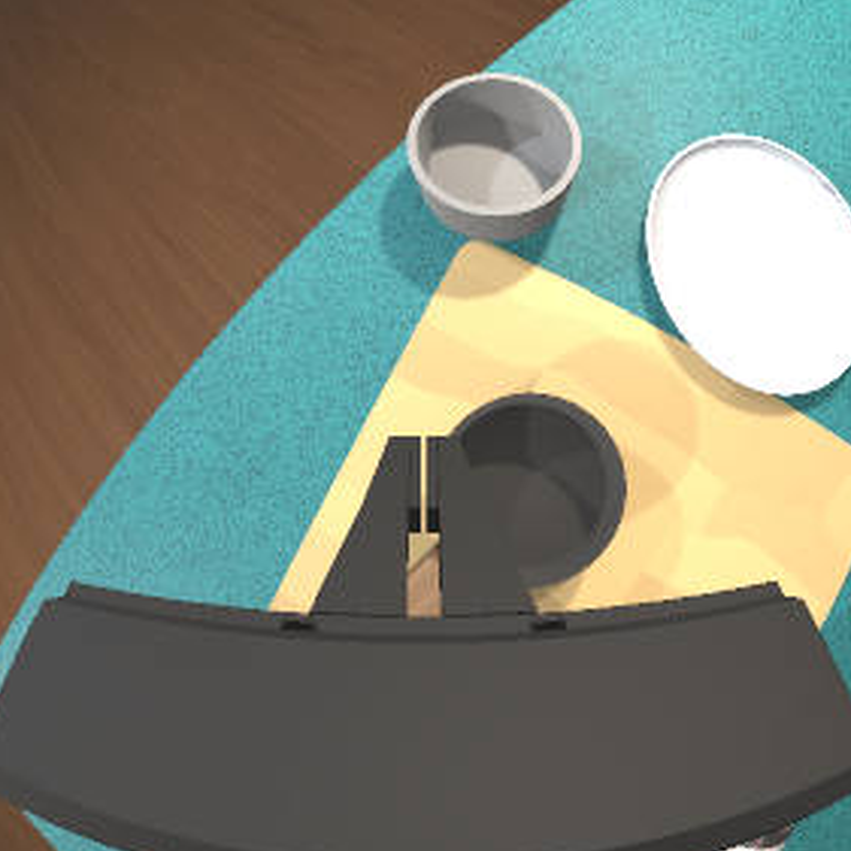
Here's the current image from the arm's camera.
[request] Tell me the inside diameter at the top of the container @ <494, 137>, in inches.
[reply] 3
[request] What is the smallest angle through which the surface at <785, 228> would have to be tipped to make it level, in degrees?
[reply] 0
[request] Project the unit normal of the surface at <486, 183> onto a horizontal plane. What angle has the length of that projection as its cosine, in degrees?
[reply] 90
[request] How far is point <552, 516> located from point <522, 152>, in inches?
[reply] 8
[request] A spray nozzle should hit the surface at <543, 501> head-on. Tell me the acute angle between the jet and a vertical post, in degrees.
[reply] 0
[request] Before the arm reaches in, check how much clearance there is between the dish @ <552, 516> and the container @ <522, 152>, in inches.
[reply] 3
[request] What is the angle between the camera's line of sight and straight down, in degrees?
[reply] 8
